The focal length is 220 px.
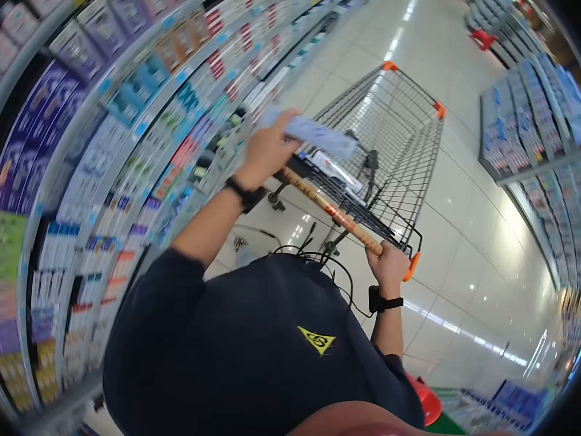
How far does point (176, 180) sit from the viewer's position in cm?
103.8

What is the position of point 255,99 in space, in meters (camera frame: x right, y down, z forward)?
(-0.205, -0.722, 1.215)

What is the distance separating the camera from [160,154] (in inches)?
30.82

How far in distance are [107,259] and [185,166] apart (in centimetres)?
61.8

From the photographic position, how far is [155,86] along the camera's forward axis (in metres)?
0.54

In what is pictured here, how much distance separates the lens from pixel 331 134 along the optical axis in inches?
15.85

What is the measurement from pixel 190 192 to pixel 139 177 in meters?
0.38

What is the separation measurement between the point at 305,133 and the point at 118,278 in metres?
1.15

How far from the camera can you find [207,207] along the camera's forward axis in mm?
374

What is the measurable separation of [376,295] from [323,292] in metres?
0.14

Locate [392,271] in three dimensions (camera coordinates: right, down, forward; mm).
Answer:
(239, 127, 476)

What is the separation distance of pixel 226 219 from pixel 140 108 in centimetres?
53.9

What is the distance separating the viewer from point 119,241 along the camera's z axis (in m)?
0.78

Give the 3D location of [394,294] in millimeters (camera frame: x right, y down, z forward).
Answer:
(245, 180, 462)

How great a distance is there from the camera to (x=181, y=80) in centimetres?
61.3

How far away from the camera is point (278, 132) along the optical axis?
38.9 centimetres

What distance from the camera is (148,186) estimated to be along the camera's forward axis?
81.2 centimetres
